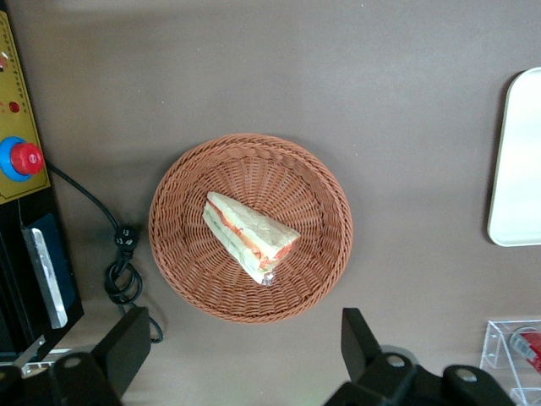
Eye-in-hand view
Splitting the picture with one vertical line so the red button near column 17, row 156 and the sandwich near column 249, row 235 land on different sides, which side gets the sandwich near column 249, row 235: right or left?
Right.

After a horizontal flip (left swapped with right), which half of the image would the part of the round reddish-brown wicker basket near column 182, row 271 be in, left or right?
Right.

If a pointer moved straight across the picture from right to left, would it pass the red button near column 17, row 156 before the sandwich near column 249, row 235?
No.

